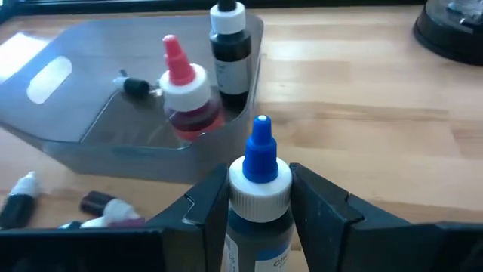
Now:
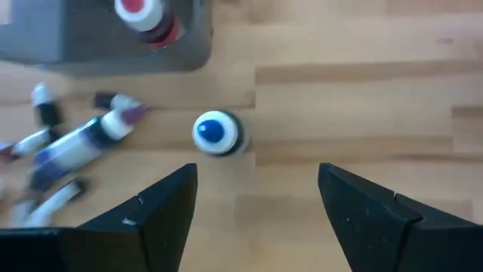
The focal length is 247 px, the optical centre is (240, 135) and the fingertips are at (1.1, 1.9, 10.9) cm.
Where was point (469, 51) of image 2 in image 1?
out of view
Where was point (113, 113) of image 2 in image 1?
[102, 220]
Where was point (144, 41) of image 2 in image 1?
[176, 127]
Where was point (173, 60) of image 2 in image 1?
[202, 157]
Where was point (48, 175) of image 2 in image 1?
out of view
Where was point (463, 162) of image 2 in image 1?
out of view
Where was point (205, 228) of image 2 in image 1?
out of view
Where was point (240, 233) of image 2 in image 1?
out of view
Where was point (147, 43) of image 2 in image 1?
[179, 131]
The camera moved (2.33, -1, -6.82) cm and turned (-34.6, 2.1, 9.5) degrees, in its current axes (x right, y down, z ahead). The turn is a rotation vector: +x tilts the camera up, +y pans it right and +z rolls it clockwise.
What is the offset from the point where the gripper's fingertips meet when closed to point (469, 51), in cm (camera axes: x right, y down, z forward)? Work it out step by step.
Match in image 1: out of view, so can't triangulate
Estimated depth ≈ 23.0 cm
Right of the camera ≈ 21.6 cm
Down from the camera ≈ -7.9 cm
From the fingertips = (right, down, depth) - fingertips = (21.6, -7.9, 23.0) - (1.1, 1.9, 10.9) = (20.5, -9.8, 12.1) cm
Is that point where the fingertips would close? no
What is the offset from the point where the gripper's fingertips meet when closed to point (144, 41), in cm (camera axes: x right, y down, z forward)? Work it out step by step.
Match in image 1: (176, 127)
Lens distortion: small
With the camera's turn undone = (176, 127) rotated by (34.6, -2.1, -9.5) degrees = (135, -32)
Parallax in y = -32 - 41 = -73 px
Pixels from centre = -32 - 135 = -167 px
Depth = (focal length · move down - pixels from centre · move ahead) / parallax = (247 · (-1) - (-167) · (-6.82)) / (-73) = (-247 - 1138.94) / (-73) = -1385.94 / (-73) = 19.0 cm
Right of the camera = (x - centre x) · depth / focal length = (144 - 240) · 19.0 / 247 = -7.4 cm
Down from the camera = (y - centre y) · depth / focal length = (41 - 135) · 19.0 / 247 = -7.2 cm
From the fingertips = (right, down, depth) - fingertips = (-7.4, -7.2, 19.0) - (1.1, 1.9, 10.9) = (-8.5, -9.1, 8.1) cm
Is that point where the fingertips would close? no
